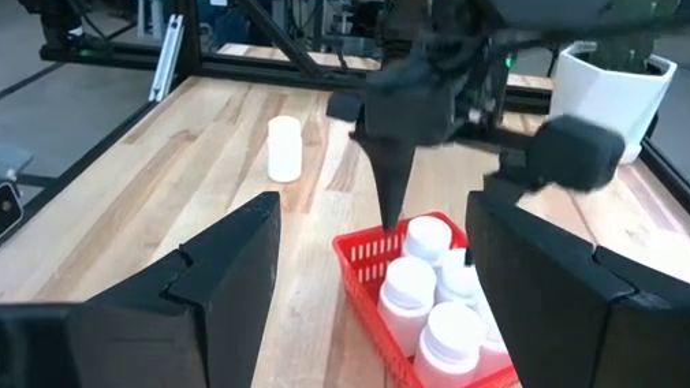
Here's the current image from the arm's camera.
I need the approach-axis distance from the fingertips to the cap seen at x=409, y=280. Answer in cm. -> 16.6 centimetres.
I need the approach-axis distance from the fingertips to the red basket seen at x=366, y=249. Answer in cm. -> 23.3 centimetres.
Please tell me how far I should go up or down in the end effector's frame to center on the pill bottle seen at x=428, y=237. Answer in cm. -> The up/down move of the end effector in its own frame that lines it up with the pill bottle seen at x=428, y=237 is 14.3 centimetres down.
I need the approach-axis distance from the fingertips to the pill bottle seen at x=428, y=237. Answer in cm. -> 21.2 centimetres.
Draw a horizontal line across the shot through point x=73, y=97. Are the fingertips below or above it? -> In the shot, the fingertips are below point x=73, y=97.
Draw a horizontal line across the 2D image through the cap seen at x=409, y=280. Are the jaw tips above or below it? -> The jaw tips appear above the cap seen at x=409, y=280 in the 2D image.
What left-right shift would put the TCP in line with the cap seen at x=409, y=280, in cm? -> Roughly 3.7 centimetres to the right for the cap seen at x=409, y=280.
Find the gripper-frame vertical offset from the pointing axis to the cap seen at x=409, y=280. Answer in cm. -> For the arm to point straight at the cap seen at x=409, y=280, its up/down shift in the end effector's frame is 15.0 centimetres down.
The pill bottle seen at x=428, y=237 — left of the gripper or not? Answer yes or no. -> No
